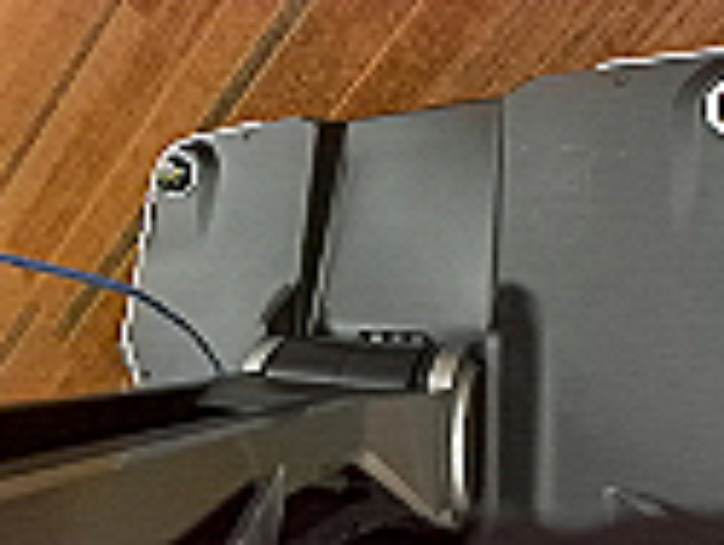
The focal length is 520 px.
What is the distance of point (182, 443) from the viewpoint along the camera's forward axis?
0.564ft

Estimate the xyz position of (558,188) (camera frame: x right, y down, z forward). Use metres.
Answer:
(0.153, -0.066, 0.407)

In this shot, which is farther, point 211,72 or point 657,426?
point 211,72

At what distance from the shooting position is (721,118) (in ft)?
1.208

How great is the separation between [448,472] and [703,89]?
32.6 cm

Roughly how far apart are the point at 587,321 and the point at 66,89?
1.087 metres

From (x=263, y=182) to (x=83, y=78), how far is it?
2.327 feet

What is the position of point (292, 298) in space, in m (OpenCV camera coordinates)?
(-0.068, 0.025, 0.511)

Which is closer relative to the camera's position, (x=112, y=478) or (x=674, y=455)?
(x=112, y=478)

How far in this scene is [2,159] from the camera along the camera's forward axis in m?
1.119

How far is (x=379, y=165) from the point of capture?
52.6cm

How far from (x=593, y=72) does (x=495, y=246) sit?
15.8cm

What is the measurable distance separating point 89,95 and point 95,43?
0.326 feet

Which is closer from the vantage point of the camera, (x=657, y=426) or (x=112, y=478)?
(x=112, y=478)

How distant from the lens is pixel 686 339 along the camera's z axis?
1.179ft

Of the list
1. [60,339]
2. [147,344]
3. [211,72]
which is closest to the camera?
[147,344]

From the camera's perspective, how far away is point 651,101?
392 mm

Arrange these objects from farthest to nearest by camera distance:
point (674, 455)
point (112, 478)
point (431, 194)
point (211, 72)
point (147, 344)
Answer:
point (211, 72), point (147, 344), point (431, 194), point (674, 455), point (112, 478)

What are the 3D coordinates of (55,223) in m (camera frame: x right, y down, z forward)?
(-0.629, -0.101, 1.074)

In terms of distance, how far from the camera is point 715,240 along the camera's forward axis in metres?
0.362

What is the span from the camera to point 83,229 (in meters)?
1.042

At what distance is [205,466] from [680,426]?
0.322 m

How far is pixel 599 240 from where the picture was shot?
0.388m
